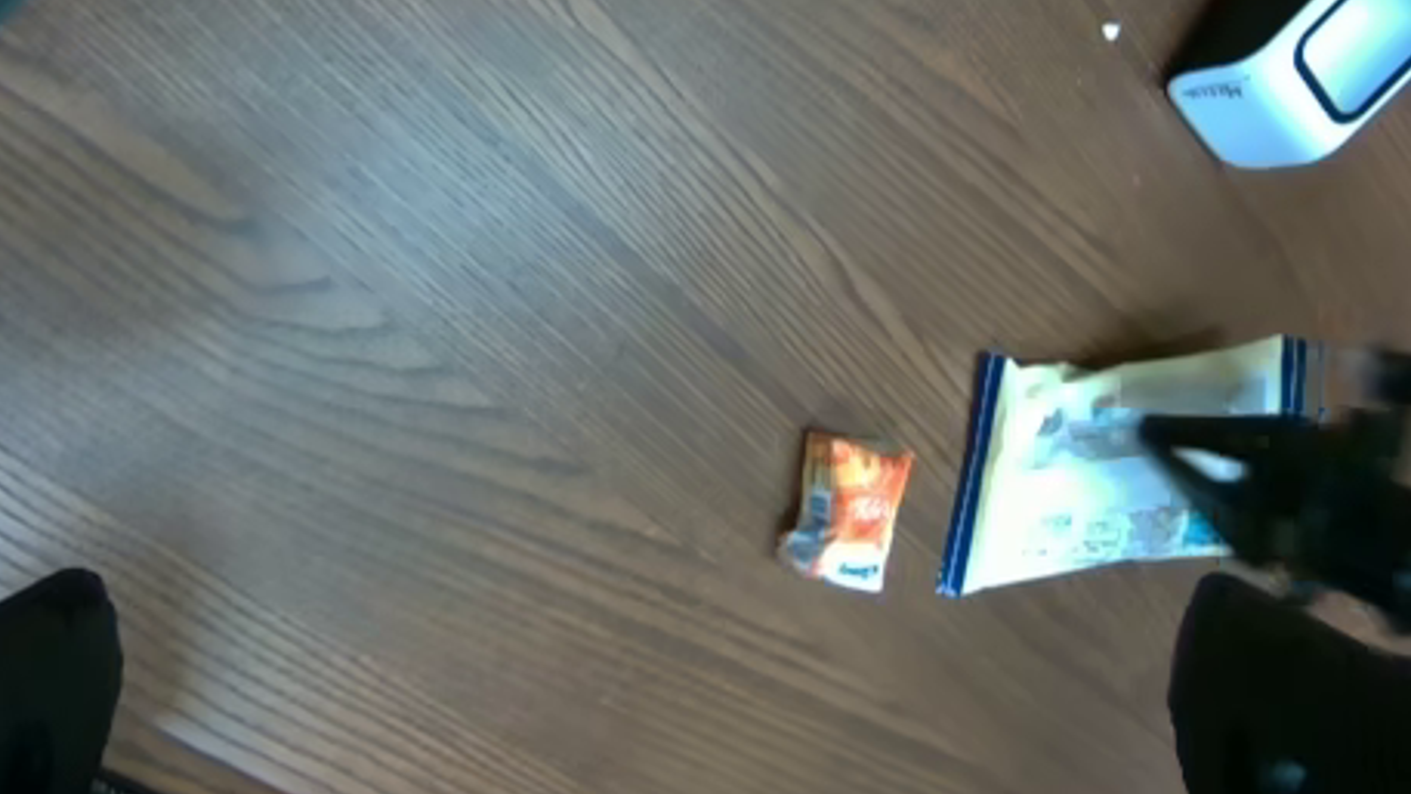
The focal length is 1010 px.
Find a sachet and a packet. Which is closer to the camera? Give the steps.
Sachet: pixel (853, 508), depth ~ 49.0 cm
Packet: pixel (1091, 508), depth ~ 58.3 cm
Compare the depths: 49.0 < 58.3
Answer: sachet
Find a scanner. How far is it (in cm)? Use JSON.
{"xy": [1326, 41], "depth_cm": 53.1}
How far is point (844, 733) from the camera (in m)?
0.55
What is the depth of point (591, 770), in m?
0.48
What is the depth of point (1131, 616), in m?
0.63
